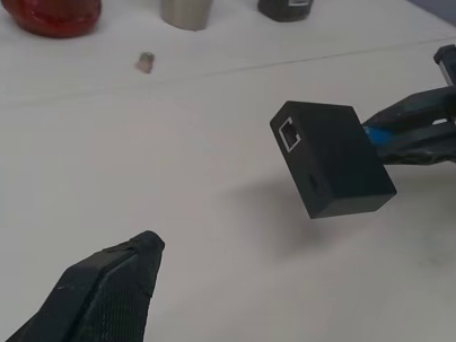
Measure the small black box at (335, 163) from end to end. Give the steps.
Real span ≈ 5.8 cm
Opposite edges: (309, 103), (357, 213)
Apparent span = √((357 - 309)² + (213 - 103)²) = 120 px
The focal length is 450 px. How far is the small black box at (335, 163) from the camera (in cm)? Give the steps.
Distance = focal length · real span / apparent span = 450 · 5.8 / 120 = 21.8 cm
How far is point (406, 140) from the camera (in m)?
0.239
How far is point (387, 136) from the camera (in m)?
0.241
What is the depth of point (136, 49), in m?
0.350
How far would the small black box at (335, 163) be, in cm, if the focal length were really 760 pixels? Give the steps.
Distance = focal length · real span / apparent span = 760 · 5.8 / 120 = 36.7 cm
